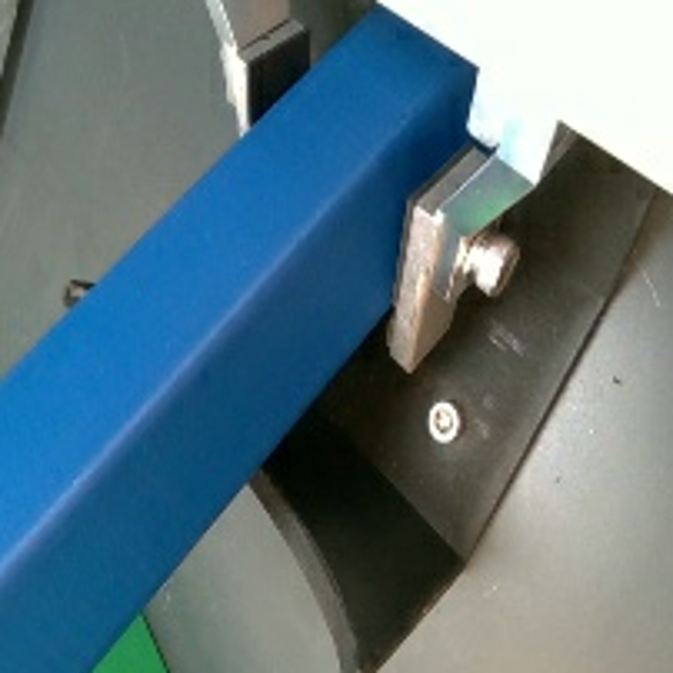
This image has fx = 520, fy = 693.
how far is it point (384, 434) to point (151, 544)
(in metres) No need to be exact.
Just about 0.09 metres.
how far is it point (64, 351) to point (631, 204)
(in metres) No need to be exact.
Just about 0.14 metres.
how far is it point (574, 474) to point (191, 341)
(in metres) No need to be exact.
Just about 0.11 metres.
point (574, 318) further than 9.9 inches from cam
No.
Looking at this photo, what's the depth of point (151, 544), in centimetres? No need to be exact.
It's about 11 centimetres away.
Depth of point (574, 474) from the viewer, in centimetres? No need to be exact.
Maybe 15 centimetres.
